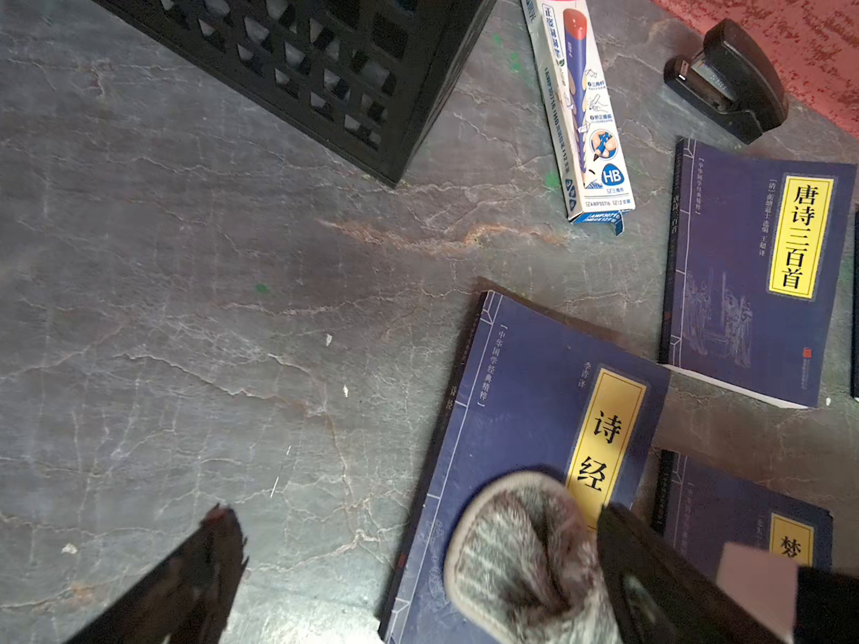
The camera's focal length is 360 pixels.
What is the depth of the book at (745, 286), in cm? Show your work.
Real size ≈ 18.8 cm
Edges: (729, 388), (766, 158)
Size in pixels = √((766 - 729)² + (388 - 158)²) = 233 px
Distance from the camera = focal length × real size / size in pixels = 360 × 18.8 / 233 = 29.0 cm
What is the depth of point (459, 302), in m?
0.235
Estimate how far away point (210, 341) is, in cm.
19.1
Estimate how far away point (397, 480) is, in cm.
20.8
